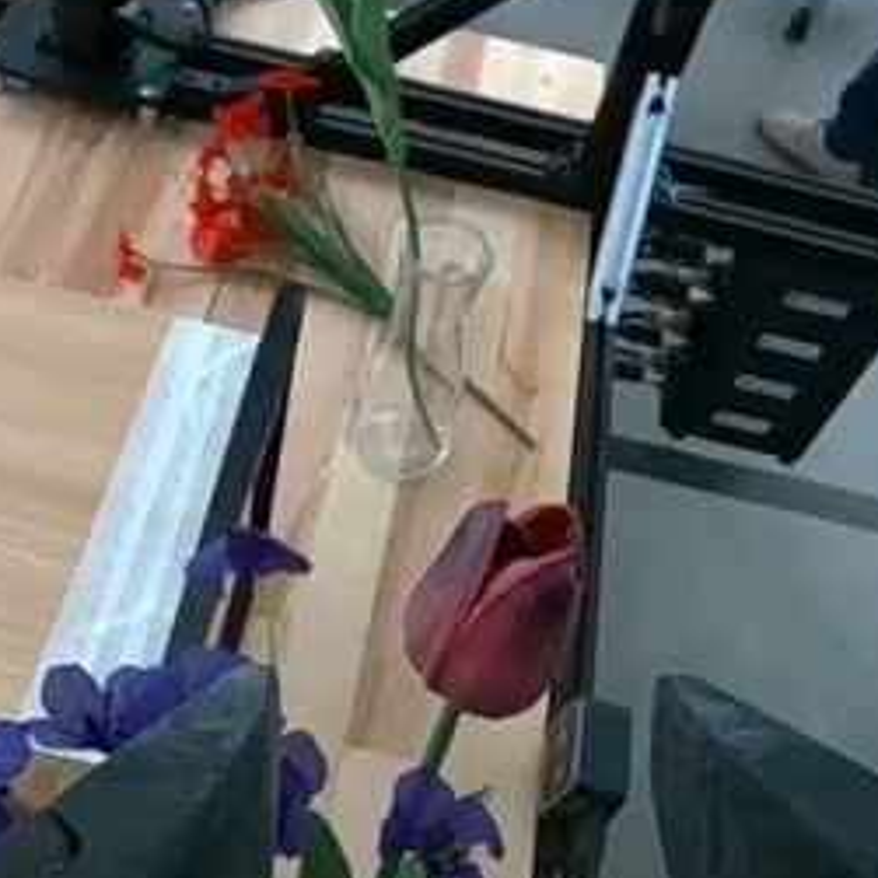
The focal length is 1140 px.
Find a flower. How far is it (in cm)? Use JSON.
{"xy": [491, 613], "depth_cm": 22.7}
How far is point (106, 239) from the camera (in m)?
0.70
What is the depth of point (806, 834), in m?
0.08
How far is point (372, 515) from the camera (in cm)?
61.4
